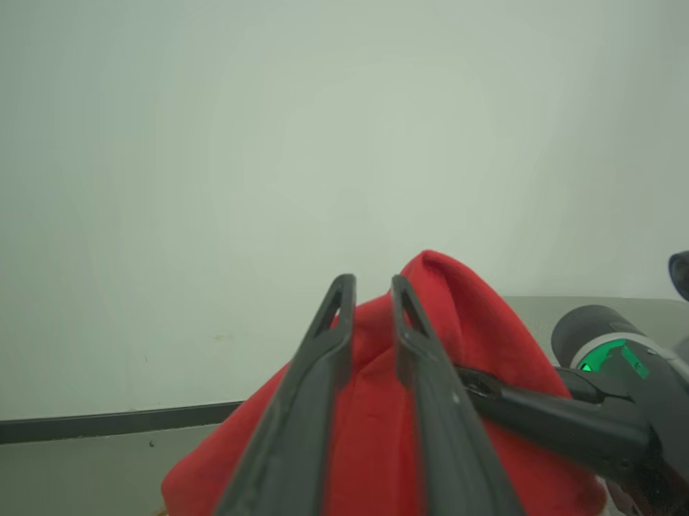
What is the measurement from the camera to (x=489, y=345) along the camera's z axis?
0.12 metres

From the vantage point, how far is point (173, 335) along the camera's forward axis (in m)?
0.64

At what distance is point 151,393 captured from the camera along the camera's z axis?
0.67 metres

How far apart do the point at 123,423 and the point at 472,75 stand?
0.94 m

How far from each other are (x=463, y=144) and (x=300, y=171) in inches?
13.07

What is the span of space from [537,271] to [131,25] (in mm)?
953

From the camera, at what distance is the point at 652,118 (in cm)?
80.5

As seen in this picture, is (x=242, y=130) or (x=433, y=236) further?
(x=433, y=236)

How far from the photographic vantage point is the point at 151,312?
61.7 centimetres

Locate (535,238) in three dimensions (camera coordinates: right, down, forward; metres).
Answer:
(0.475, -0.049, 0.833)

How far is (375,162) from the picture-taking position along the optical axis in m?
0.64

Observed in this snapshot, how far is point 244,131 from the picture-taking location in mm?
560

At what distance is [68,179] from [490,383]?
0.61m

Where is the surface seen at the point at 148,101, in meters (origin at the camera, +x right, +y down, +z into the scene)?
(-0.275, -0.221, 0.508)

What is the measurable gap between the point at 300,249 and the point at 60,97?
40.0 centimetres

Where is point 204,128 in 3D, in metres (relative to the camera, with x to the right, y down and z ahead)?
(-0.210, -0.195, 0.542)

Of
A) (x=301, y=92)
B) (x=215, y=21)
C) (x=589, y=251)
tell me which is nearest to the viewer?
(x=215, y=21)

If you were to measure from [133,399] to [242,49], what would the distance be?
25.27 inches

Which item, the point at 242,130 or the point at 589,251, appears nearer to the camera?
the point at 242,130

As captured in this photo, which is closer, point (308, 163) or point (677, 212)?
point (308, 163)

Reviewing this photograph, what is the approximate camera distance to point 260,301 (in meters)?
0.68

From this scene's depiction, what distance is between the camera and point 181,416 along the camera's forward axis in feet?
2.31

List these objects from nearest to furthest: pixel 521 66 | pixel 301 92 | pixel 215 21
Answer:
pixel 215 21
pixel 301 92
pixel 521 66
